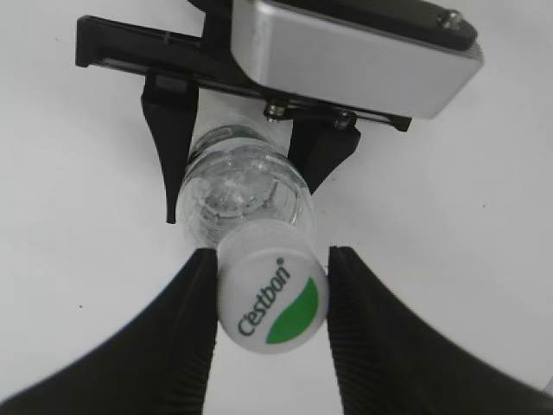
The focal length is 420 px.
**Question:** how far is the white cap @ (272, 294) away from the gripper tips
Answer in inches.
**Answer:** 0.4

